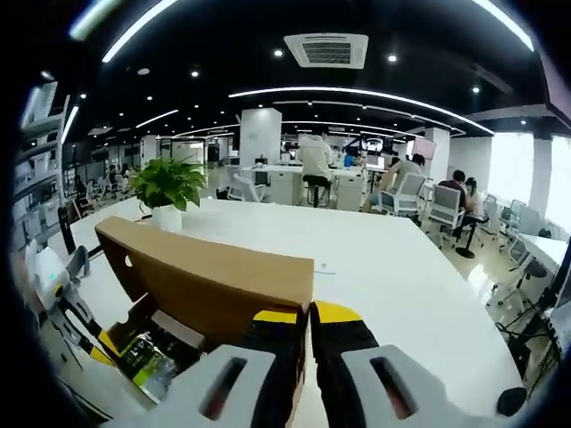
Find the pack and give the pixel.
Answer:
(152, 357)

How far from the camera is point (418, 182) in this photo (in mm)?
2098

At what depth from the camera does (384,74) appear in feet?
7.734

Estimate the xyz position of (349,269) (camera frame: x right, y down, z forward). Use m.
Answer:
(0.141, 0.151, 0.523)

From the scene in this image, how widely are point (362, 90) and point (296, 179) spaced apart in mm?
2499

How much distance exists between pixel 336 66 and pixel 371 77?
102.4 centimetres

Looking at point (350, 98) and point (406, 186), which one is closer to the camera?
point (406, 186)

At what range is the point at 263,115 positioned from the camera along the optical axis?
498.3cm

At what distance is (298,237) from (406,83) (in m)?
3.762

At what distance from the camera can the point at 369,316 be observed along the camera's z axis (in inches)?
13.72

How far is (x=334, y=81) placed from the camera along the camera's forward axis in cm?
305.4

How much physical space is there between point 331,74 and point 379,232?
3390 mm

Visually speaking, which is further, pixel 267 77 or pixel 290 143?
pixel 290 143

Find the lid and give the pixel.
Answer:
[205,281]

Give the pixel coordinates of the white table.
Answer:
(384, 267)

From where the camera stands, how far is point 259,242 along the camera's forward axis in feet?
2.157

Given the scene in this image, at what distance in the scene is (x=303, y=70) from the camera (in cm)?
268.1

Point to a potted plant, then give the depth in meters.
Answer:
(165,187), 0.577 meters

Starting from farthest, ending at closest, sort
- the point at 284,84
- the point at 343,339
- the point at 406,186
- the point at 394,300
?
the point at 284,84 → the point at 406,186 → the point at 394,300 → the point at 343,339

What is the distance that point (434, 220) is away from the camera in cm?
235.3

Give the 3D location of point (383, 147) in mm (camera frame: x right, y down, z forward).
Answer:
(1500, -1292, 3033)
